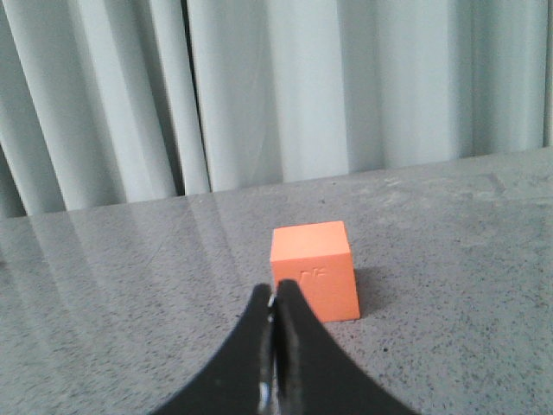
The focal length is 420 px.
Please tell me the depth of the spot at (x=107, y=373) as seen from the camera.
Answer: approximately 0.322 meters
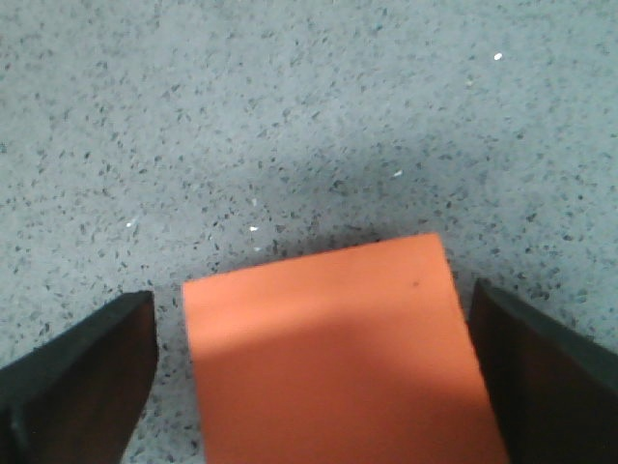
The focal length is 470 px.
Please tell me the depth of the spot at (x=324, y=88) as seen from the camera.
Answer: approximately 0.190 meters
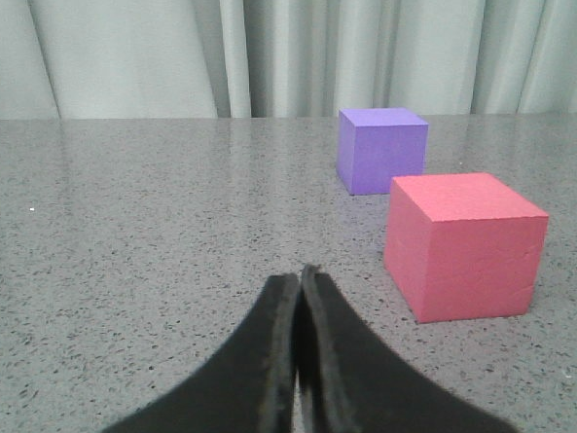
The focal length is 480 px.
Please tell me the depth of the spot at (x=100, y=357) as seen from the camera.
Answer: approximately 0.226 meters
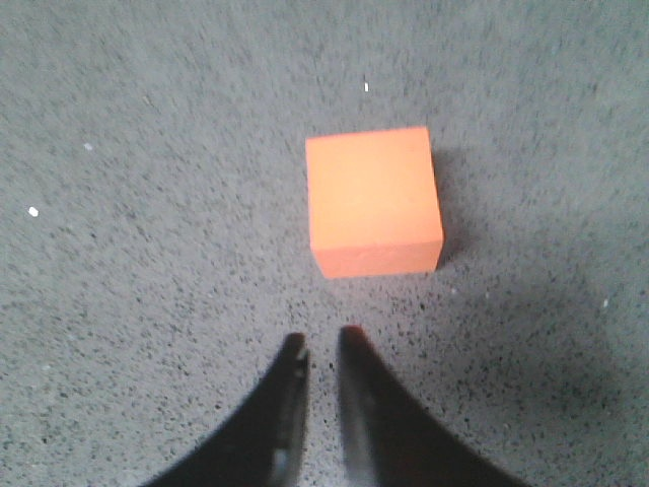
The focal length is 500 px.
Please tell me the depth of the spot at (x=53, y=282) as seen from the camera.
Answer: approximately 0.305 meters
